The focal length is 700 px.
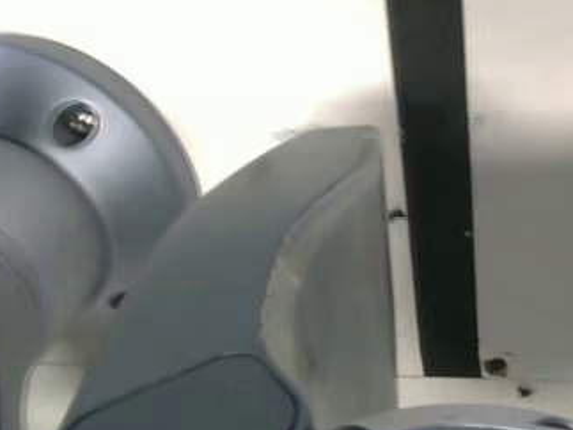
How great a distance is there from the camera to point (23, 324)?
0.180 m

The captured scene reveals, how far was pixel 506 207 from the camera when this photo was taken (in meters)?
0.199

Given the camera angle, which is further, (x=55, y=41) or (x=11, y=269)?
(x=55, y=41)

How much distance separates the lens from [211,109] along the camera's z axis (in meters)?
0.207

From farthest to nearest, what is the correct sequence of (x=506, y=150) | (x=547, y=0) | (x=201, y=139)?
(x=201, y=139)
(x=506, y=150)
(x=547, y=0)

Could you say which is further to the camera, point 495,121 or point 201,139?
point 201,139

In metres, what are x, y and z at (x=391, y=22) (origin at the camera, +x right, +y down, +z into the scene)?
(0.028, -0.051, 0.180)

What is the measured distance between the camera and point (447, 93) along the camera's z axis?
186 mm

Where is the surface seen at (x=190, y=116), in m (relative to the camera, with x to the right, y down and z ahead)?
(-0.028, -0.029, 0.211)

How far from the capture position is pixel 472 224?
0.204 meters

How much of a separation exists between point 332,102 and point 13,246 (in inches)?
3.58

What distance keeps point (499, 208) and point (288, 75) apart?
7.3 cm

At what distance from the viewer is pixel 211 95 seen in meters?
0.205

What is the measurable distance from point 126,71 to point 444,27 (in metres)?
0.093

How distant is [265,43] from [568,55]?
0.269 ft

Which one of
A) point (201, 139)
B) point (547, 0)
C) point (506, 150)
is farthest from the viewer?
point (201, 139)

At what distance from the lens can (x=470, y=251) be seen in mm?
209

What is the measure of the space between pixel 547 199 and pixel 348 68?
0.069 metres

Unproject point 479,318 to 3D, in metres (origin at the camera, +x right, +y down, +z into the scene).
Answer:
(0.063, 0.034, 0.221)

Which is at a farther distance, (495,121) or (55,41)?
(55,41)

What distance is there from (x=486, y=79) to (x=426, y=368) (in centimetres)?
10.6

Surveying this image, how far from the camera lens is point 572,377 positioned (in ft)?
0.733

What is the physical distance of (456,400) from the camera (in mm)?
241
